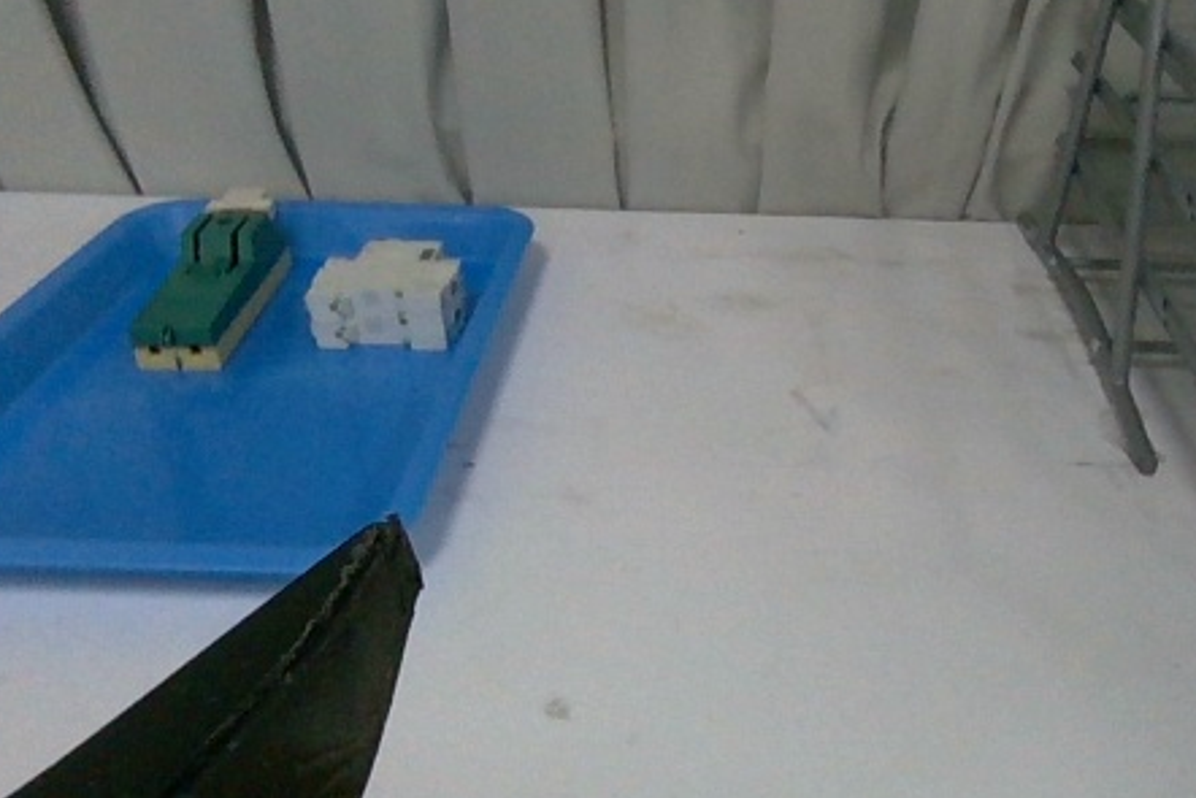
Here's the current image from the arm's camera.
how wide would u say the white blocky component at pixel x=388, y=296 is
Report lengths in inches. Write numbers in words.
three inches
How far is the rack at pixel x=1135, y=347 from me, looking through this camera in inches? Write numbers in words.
twenty-four inches
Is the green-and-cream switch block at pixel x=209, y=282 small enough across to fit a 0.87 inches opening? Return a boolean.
false
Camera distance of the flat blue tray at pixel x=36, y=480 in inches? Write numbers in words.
twenty inches
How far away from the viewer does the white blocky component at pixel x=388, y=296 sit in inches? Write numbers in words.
twenty-three inches
